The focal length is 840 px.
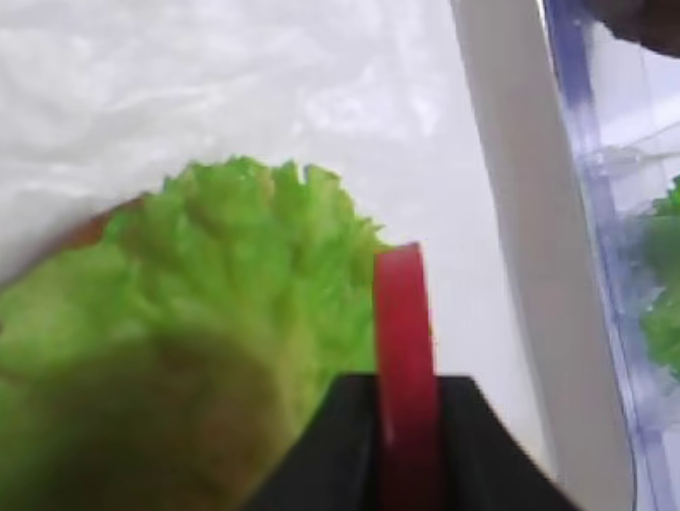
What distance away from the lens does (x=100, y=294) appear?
0.161m

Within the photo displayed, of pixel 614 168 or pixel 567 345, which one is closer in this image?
pixel 567 345

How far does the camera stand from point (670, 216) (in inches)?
12.13

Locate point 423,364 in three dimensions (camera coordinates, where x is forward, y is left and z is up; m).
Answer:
(0.107, -0.011, -0.014)

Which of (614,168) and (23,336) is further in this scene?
(614,168)

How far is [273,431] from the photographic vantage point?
0.186m

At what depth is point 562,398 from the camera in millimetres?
282

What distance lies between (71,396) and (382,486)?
0.260ft

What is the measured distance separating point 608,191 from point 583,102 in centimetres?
3.5

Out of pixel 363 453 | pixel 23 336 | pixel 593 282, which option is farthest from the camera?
pixel 593 282

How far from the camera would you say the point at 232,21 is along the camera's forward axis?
0.669 ft

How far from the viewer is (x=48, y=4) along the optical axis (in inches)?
6.92

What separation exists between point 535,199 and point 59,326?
0.532ft

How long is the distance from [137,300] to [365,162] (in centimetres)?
8.8

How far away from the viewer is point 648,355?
0.336m

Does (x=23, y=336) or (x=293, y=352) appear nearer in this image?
(x=23, y=336)

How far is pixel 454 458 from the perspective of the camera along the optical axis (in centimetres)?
9.3

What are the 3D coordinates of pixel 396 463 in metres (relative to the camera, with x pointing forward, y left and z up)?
(0.099, -0.007, -0.025)

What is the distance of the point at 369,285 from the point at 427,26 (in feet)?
0.288

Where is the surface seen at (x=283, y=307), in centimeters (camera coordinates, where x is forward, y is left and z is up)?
(18.8, 1.3, -1.2)

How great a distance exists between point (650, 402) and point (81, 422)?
256 mm

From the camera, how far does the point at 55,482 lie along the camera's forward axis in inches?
6.15

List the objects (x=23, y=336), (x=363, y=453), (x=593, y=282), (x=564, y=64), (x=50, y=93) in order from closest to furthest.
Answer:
1. (x=363, y=453)
2. (x=23, y=336)
3. (x=50, y=93)
4. (x=593, y=282)
5. (x=564, y=64)
